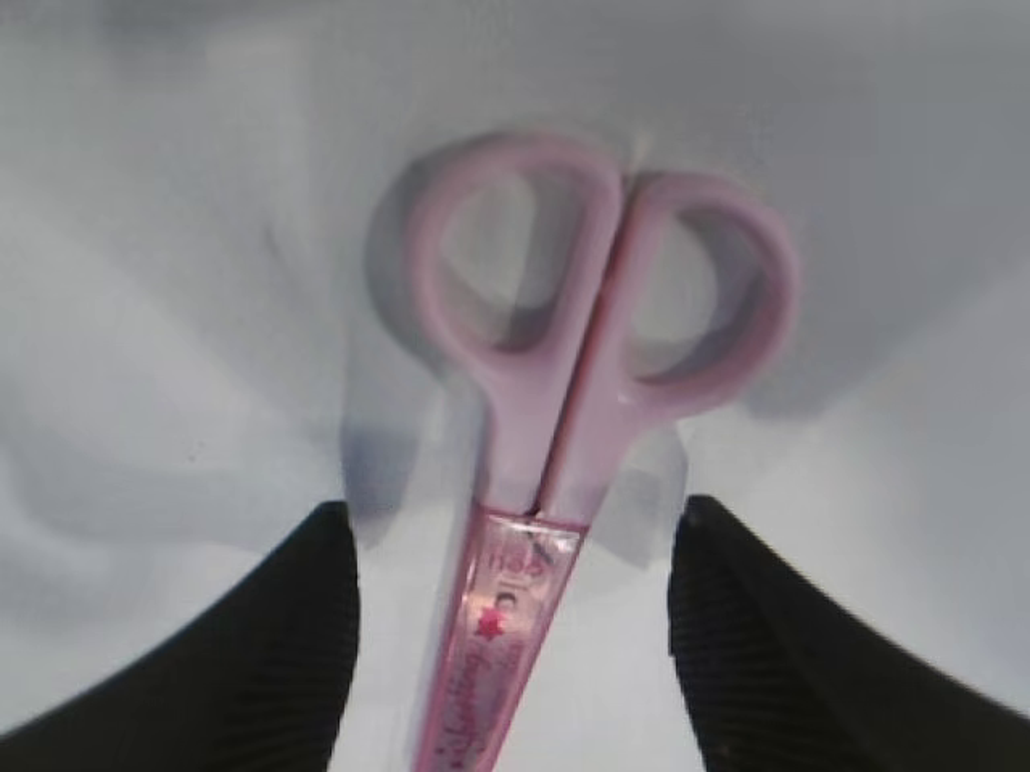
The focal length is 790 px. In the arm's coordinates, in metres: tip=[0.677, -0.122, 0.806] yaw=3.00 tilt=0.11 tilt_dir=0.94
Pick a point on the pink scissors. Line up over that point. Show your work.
Pink scissors: at (572, 402)
Going straight down, the gripper lands at: (510, 522)
Error right in the image ≈ 0.008 m
Error up in the image ≈ 0.022 m
Image right, in the arm's axes = (cos(yaw), sin(yaw)) = (cos(3.00), sin(3.00)) = (-0.990, 0.141)
Image up, in the arm's axes = (-sin(yaw), cos(yaw)) = (-0.141, -0.990)
Move = error right · image right + error up · image up = 0.008 · (-0.990, 0.141) + 0.022 · (-0.141, -0.990) = (-0.011, -0.021) m
New position = tip + move = (0.677, -0.122) + (-0.011, -0.021) = (0.666, -0.143) m
Length of the move = √((-0.011)² + (-0.021)²) = 0.024 m
Lined up before moving (within 0.02 m)? 0.024 ≥ 0.02, so no
